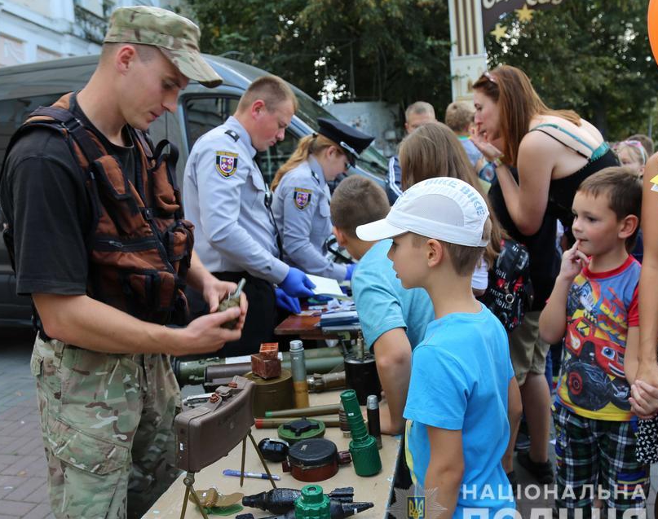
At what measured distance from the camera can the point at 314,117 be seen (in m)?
5.38

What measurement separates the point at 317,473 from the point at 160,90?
3.98ft

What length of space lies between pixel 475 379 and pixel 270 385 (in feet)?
2.96

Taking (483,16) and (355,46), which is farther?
(355,46)

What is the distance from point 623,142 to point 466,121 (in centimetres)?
144

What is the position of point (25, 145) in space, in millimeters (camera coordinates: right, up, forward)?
(-764, 287, 1486)

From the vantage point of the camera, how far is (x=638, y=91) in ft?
61.3

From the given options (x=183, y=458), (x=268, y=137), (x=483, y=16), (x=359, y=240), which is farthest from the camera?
(x=483, y=16)

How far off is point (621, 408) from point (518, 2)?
28.8 feet

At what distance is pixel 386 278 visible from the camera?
2.08m

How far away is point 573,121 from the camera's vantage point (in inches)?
102

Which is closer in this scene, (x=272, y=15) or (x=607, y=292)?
(x=607, y=292)

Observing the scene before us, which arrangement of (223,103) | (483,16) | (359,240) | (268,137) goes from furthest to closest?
1. (483,16)
2. (223,103)
3. (268,137)
4. (359,240)

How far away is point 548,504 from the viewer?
2995 millimetres

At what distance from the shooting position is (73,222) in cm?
149

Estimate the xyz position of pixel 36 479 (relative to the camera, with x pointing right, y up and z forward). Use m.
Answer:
(-1.74, -1.31, 3.49)

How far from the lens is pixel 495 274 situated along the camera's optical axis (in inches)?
104

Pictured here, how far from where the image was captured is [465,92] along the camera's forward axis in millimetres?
9738

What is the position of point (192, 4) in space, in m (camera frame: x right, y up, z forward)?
(-4.37, 8.14, 18.95)

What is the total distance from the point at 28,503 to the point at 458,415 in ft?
9.14

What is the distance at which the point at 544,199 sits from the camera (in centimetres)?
258

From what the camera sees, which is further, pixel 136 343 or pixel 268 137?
pixel 268 137

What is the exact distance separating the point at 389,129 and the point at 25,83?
970 cm
